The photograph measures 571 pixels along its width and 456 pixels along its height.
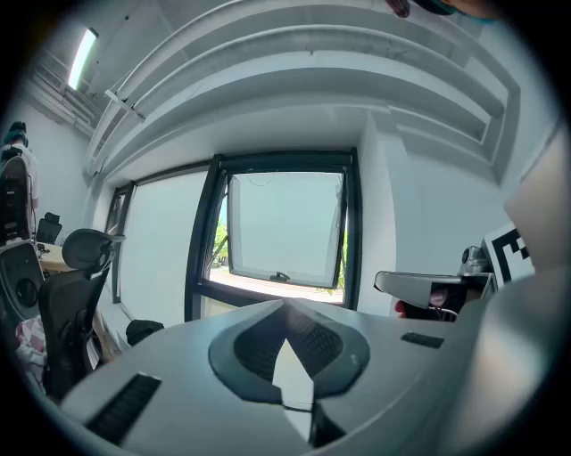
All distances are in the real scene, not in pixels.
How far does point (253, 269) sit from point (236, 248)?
21.3cm

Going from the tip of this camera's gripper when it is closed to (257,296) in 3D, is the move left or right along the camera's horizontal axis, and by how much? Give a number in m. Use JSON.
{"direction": "left", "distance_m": 0.159}

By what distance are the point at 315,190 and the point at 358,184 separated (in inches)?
10.93

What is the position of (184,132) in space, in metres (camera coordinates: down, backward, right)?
(-0.607, -0.629, -0.651)

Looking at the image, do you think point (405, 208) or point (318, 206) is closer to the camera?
point (405, 208)

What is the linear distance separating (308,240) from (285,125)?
70.4 cm

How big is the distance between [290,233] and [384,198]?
0.620 meters

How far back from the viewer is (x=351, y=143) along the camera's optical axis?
659 millimetres

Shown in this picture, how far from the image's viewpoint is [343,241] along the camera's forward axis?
823 millimetres

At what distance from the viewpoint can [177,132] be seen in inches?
25.31

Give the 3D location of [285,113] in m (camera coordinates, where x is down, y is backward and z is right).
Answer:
(-0.544, -0.532, -0.007)

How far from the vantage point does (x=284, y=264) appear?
37.42 inches

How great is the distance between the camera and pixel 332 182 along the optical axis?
81.8 cm

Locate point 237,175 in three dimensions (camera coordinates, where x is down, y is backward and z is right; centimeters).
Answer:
(-39.0, -93.5, -36.3)

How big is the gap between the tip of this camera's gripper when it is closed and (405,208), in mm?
434

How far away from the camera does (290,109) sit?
504 mm

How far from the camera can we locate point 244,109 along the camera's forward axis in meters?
0.541

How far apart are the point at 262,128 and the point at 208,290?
975mm

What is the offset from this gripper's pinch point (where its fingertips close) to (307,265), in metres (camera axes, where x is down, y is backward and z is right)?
(0.218, -0.806, 0.137)

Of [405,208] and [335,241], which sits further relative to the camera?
[335,241]

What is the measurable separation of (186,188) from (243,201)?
59.0 cm

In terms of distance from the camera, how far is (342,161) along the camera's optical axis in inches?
27.05

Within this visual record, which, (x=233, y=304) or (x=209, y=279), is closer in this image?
(x=233, y=304)

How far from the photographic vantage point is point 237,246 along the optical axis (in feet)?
3.303

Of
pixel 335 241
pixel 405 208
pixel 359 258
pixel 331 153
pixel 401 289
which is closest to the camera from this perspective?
pixel 401 289

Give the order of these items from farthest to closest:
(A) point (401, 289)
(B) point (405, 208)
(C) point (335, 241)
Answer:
(C) point (335, 241)
(B) point (405, 208)
(A) point (401, 289)

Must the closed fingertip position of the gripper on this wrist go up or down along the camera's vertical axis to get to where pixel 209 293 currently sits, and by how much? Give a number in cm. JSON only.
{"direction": "down", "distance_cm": 34.0}
